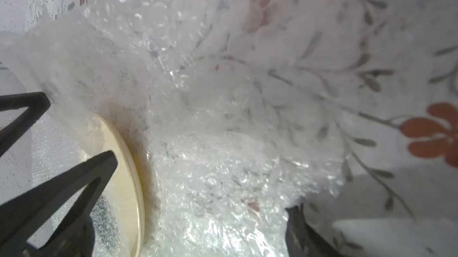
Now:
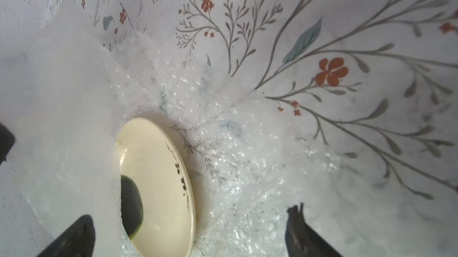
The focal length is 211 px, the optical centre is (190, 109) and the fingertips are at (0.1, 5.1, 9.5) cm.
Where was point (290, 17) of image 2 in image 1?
out of view
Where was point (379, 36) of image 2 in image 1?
out of view
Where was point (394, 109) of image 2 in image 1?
[325, 41]
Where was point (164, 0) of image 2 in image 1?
out of view
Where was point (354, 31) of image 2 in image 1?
out of view
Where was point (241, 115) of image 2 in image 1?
[187, 81]
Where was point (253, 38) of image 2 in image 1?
out of view
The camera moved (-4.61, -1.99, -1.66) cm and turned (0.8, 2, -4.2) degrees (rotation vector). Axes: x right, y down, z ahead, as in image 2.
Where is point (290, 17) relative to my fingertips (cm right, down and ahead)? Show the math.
Same point in image 1: out of view, so can't triangulate
Estimated depth ≈ 13.2 cm
Right of the camera ≈ 6.3 cm
Down from the camera ≈ -5.4 cm
Offset = (right, down, depth) − fingertips = (6.3, -5.4, 13.2) − (0.1, 5.1, 9.5) = (6.2, -10.5, 3.7) cm
Would the fingertips close on that exact spot? no
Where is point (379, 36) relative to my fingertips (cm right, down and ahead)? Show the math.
Same point in image 1: out of view, so can't triangulate
Estimated depth ≈ 10.4 cm
Right of the camera ≈ 9.3 cm
Down from the camera ≈ -3.4 cm
Offset = (right, down, depth) − fingertips = (9.3, -3.4, 10.4) − (0.1, 5.1, 9.5) = (9.2, -8.5, 0.9) cm
Would the fingertips close on that exact spot? no
